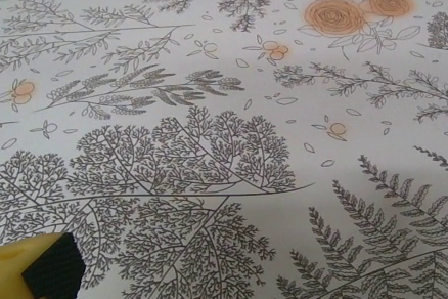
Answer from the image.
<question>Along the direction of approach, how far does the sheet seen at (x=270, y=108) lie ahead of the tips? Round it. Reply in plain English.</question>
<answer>Along the tool axis, the sheet seen at (x=270, y=108) sits beyond the tool tip by 12 cm.</answer>
